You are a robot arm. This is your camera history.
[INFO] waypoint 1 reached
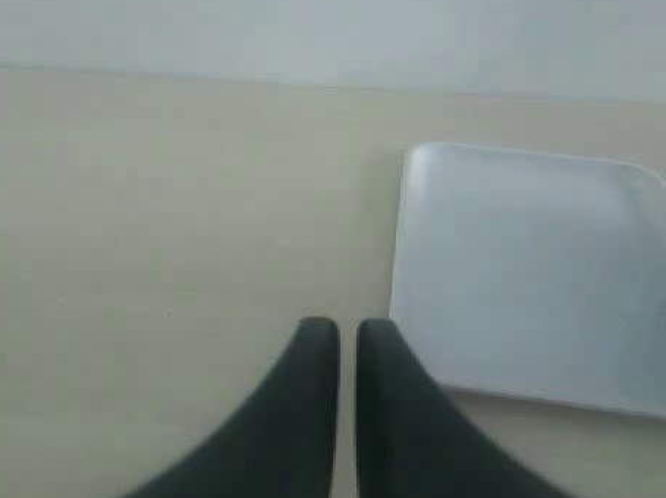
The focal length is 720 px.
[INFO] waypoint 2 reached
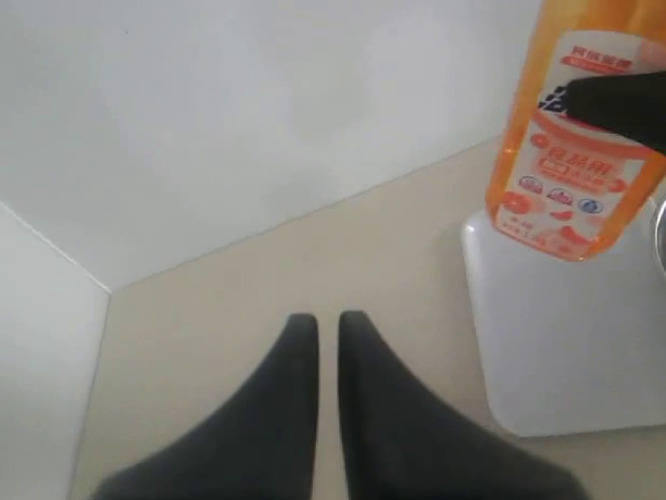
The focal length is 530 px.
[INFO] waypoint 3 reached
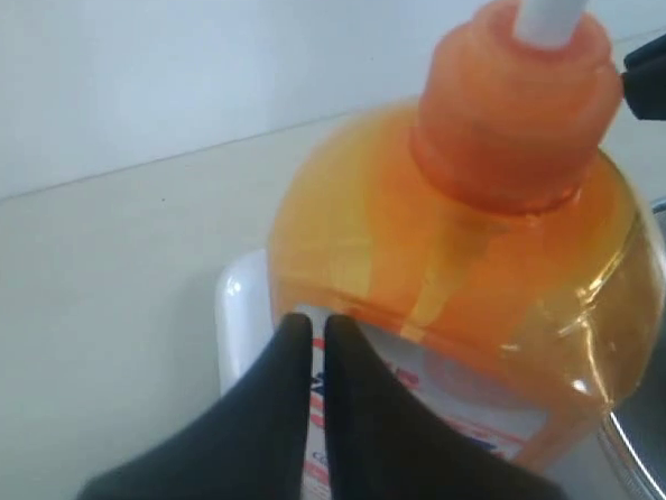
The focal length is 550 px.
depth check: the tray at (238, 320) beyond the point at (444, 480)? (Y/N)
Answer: Y.
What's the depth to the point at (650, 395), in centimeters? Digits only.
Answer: 29.1
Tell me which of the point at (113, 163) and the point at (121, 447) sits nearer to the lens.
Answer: point at (121, 447)
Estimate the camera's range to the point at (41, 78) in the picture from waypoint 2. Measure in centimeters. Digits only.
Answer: 53.0
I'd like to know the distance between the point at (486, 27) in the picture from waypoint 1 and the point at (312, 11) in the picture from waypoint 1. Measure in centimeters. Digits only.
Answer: 15.4
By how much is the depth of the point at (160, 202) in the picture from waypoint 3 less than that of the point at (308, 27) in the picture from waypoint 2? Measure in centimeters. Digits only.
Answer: 12.6
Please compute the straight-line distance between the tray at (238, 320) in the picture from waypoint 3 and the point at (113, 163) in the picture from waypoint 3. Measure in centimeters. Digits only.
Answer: 15.5
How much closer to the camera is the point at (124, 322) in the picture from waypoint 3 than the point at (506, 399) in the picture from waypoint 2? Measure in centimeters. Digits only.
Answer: 16.7
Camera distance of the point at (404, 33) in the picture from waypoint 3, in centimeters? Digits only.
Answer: 40.0
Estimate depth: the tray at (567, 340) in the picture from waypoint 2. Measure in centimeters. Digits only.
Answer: 52.3
